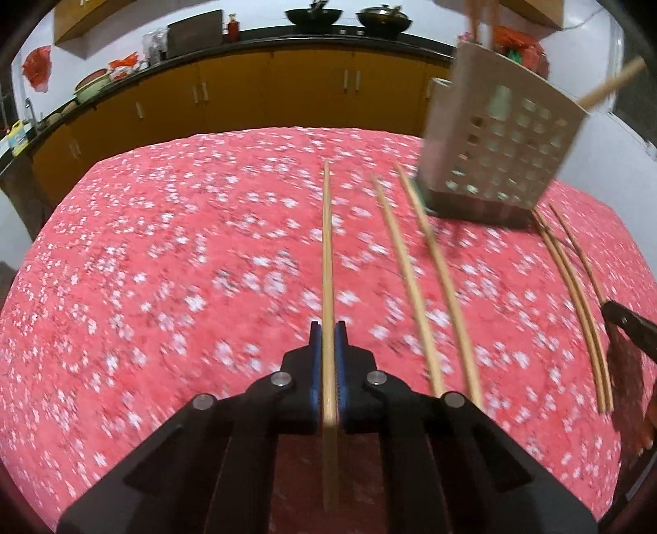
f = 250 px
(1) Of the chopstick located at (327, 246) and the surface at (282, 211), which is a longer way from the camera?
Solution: the surface at (282, 211)
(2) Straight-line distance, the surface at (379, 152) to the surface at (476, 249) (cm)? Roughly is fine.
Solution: about 16 cm
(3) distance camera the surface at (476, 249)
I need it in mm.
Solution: about 176 mm
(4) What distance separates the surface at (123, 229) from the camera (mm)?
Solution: about 175 mm
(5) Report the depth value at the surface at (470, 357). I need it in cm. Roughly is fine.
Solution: about 12 cm
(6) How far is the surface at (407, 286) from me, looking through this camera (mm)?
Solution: about 151 mm
